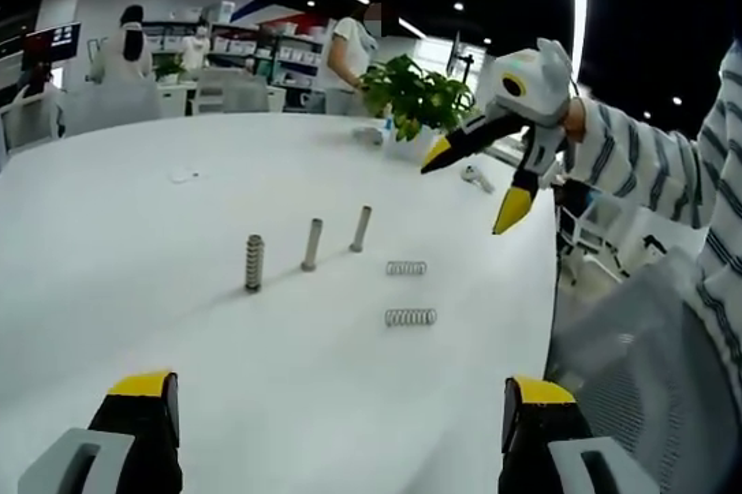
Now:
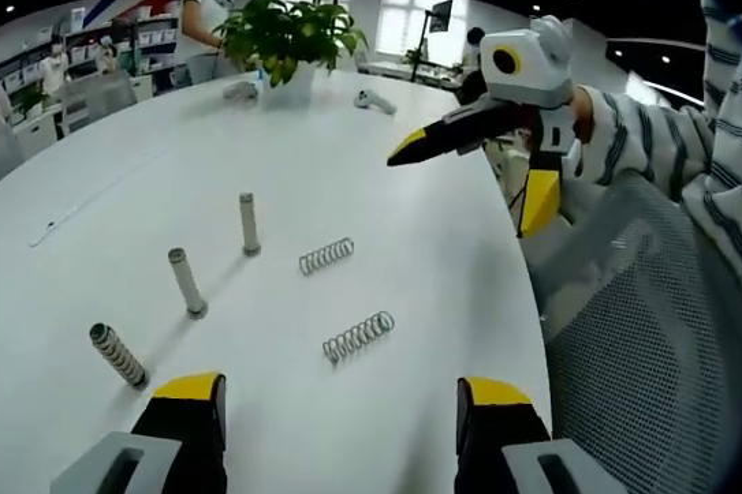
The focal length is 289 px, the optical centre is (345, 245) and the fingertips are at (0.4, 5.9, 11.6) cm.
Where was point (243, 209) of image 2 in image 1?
[363, 216]
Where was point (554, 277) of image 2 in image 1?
[570, 344]
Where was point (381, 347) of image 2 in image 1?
[423, 329]
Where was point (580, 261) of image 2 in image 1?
[594, 335]
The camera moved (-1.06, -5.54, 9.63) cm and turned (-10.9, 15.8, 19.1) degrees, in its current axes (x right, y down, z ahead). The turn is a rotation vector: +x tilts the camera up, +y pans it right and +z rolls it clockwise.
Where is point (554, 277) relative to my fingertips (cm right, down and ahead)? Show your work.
In image 1: (570, 344)
Lens distortion: too large to triangulate
Depth by eye ≈ 25.0 cm
Right of the camera ≈ 22.4 cm
Down from the camera ≈ 3.4 cm
From the fingertips = (right, down, depth) - fingertips = (22.4, 3.4, 25.0) - (0.4, 5.9, 11.6) = (22.0, -2.5, 13.4) cm
Would closing now pinch that exact spot? no
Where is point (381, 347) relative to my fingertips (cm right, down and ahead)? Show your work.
In image 1: (423, 329)
Lens distortion: small
With the camera's turn undone = (423, 329) rotated by (10.9, -15.8, -19.1) degrees = (354, 255)
Disparity in y = 255 - 347 = -92 px
Pixels from centre = 255 - 245 = 10 px
Depth = (focal length · move down - pixels from centre · move ahead) / disparity = (289 · (-5.54) - 10 · 9.63) / (-92) = (-1601.06 - 96.3) / (-92) = -1697.36 / (-92) = 18.4 cm
Right of the camera ≈ 2.4 cm
Down from the camera ≈ 6.8 cm
From the fingertips = (right, down, depth) - fingertips = (2.4, 6.8, 18.4) - (0.4, 5.9, 11.6) = (2.0, 0.9, 6.8) cm
Would closing now pinch that exact spot? no
